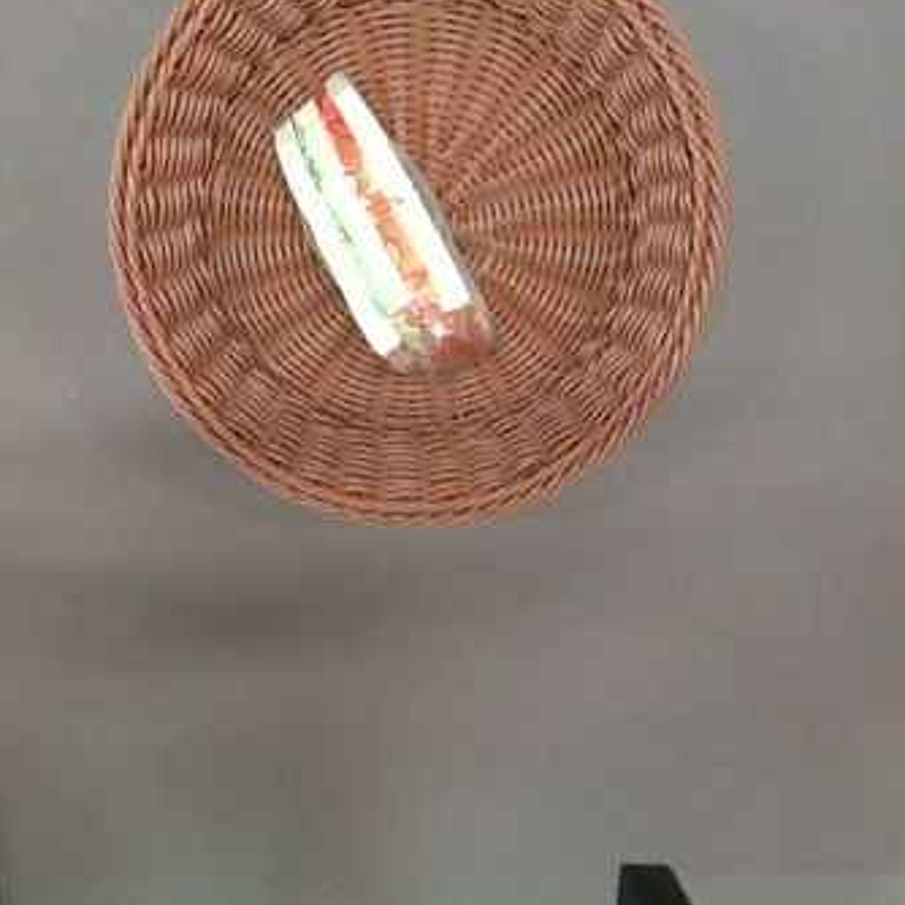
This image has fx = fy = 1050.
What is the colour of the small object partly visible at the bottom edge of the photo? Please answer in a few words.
Black or very dark
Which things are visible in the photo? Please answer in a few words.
A wicker basket, a wrapped sandwich, a grey surface and a black object at the bottom edge
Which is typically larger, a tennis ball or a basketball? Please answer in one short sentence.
A basketball is typically larger than a tennis ball.
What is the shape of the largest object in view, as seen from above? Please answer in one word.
Round
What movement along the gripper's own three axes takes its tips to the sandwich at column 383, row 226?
0.009 metres to the right; 0.138 metres up; 0.317 metres forward
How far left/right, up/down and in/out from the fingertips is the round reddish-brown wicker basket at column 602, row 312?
0.122 metres to the right; 0.106 metres up; 0.405 metres forward
